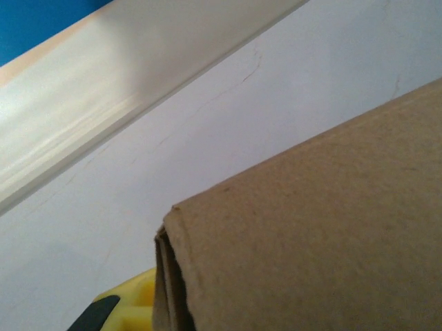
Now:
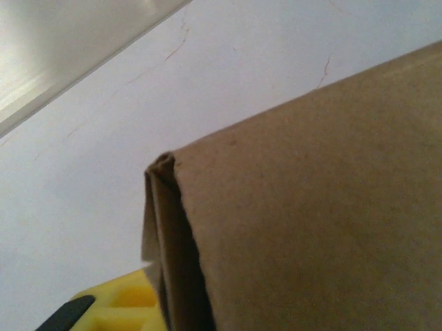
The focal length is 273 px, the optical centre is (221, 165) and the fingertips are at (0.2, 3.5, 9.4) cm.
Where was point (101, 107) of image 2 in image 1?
[186, 121]
